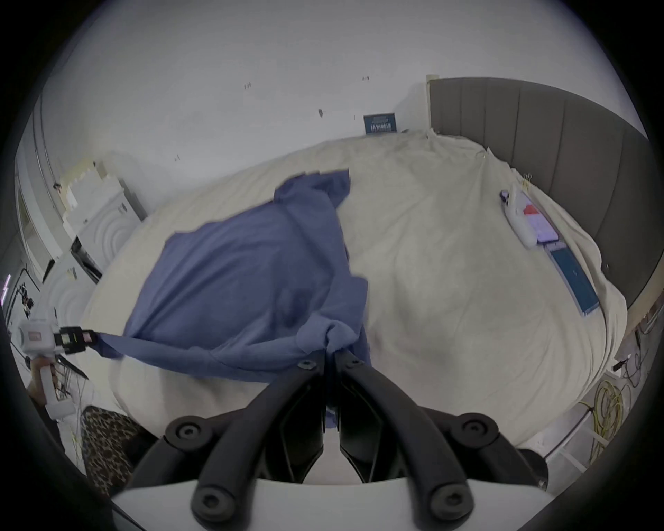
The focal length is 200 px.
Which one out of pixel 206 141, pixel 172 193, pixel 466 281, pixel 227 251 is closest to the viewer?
pixel 466 281

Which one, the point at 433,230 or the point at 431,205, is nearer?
the point at 433,230

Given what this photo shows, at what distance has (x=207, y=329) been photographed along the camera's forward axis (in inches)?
10.02

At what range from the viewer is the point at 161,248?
19.87 inches

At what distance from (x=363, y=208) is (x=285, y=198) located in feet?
0.584

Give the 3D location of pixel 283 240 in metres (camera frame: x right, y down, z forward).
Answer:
(-0.090, -0.048, 0.357)

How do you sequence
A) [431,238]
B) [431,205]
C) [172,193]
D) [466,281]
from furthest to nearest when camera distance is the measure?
[172,193] → [431,205] → [431,238] → [466,281]

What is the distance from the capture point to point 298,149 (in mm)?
982

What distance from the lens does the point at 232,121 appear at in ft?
2.680

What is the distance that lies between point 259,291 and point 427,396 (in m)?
0.263

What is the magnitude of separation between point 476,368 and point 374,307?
0.145 m

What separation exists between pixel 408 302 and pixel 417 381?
0.096 m

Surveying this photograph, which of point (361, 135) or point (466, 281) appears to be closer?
point (466, 281)

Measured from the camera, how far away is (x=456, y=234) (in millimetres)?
279

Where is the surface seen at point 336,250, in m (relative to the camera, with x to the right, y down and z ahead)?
(0.006, -0.023, 0.296)

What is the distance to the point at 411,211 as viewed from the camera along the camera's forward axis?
339mm

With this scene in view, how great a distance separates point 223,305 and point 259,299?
0.069 metres

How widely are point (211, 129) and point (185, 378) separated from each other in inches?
49.41

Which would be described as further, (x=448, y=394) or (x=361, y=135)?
(x=361, y=135)

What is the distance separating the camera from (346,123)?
2.904 feet

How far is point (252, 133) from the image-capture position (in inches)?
35.03

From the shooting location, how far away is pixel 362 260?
292 mm

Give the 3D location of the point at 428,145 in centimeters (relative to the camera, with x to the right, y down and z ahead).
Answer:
(35.2, -44.1, 57.4)
